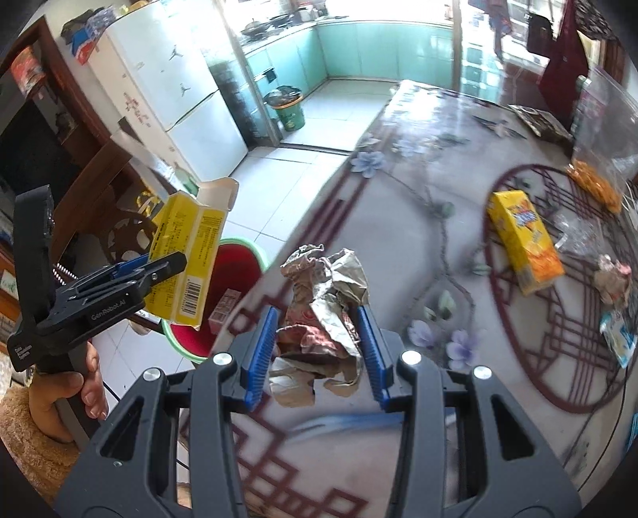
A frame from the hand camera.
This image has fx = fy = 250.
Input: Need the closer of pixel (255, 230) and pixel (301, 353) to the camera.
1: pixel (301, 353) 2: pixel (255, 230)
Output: 1
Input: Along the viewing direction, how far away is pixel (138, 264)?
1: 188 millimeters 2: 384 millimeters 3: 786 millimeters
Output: 1
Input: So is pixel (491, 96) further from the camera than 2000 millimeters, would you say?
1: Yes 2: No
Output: 2
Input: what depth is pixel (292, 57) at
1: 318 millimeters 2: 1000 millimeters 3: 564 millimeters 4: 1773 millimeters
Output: 4
